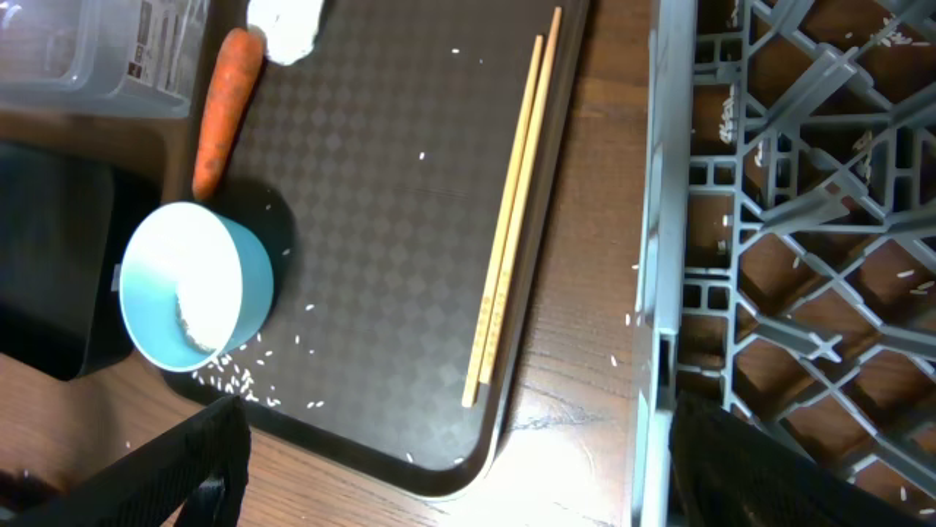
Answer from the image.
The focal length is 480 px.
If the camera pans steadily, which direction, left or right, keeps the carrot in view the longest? left
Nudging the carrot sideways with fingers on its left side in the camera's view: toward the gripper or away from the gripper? toward the gripper
